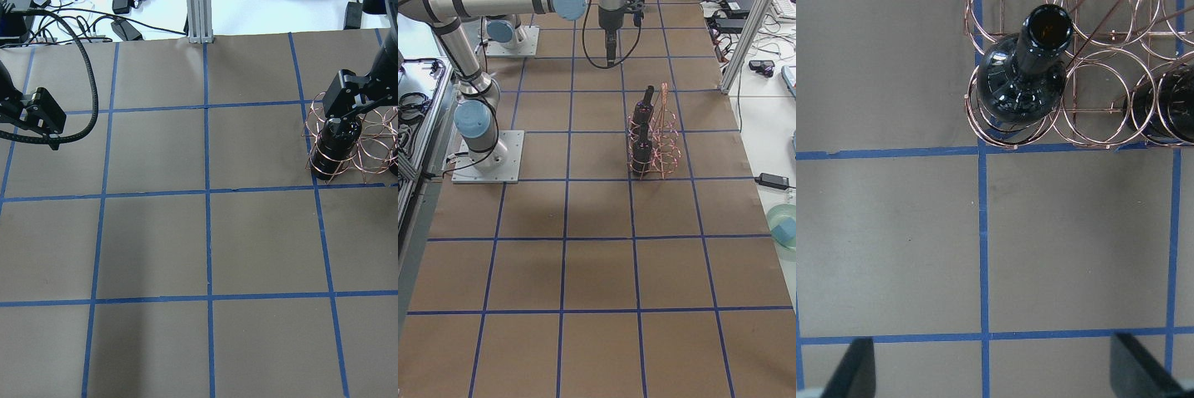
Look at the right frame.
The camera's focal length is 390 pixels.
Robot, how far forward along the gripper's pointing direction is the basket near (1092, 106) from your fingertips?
12.5in
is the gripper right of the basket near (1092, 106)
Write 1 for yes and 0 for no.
0
